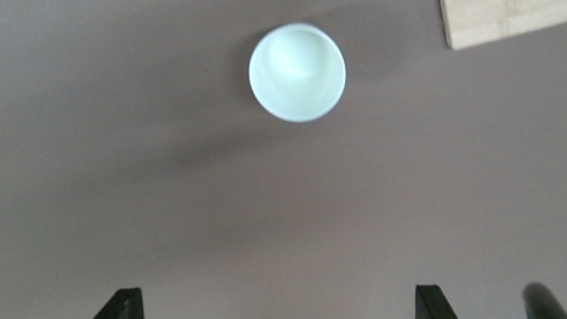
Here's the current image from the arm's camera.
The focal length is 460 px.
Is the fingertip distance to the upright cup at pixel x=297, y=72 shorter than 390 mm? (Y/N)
Y

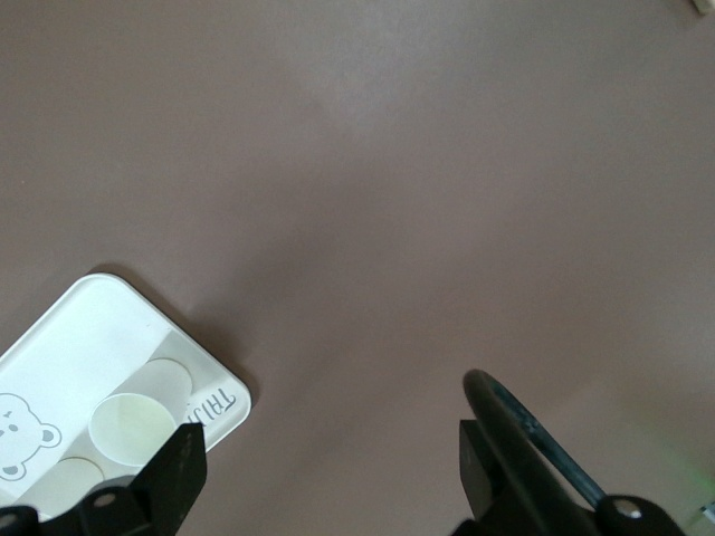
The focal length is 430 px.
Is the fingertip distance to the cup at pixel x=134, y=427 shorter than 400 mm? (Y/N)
Y

